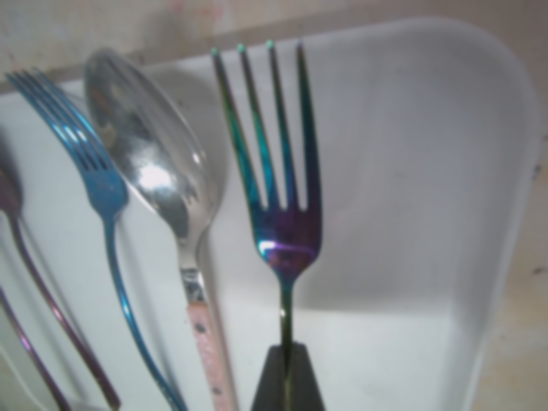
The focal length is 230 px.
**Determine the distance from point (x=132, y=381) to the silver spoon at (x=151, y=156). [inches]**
6.7 inches.

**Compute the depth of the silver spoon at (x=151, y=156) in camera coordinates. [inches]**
3.4 inches.

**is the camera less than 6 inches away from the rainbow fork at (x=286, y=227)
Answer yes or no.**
Yes.

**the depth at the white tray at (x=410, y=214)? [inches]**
3.3 inches.

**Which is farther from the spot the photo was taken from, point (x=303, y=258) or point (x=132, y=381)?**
Point (x=132, y=381).

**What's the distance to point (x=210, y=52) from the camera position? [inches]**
3.4 inches.

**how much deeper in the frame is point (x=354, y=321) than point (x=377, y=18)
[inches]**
1.4 inches.

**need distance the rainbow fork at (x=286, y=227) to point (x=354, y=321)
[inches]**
2.3 inches.

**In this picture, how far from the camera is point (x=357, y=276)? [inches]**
3.8 inches.

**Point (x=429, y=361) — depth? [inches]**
4.0 inches.

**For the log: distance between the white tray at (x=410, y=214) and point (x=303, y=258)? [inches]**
1.7 inches.

